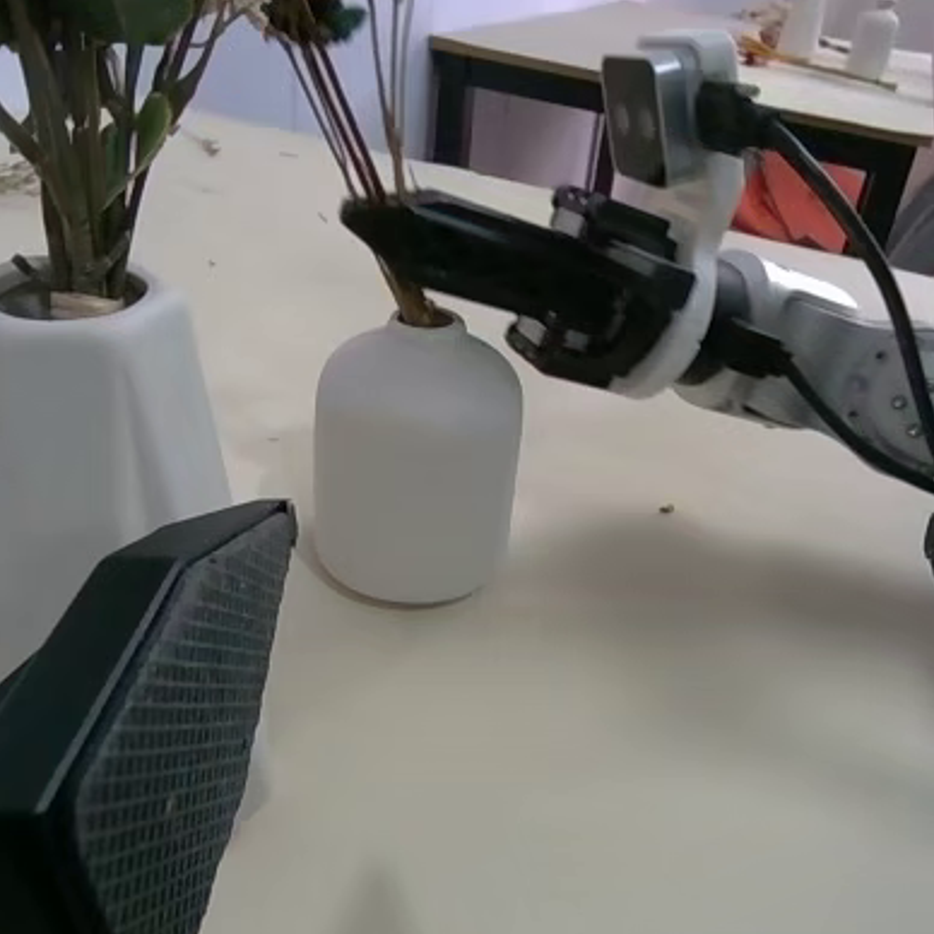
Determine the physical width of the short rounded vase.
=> 7.0 cm
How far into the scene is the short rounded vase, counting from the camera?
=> 30.8 cm
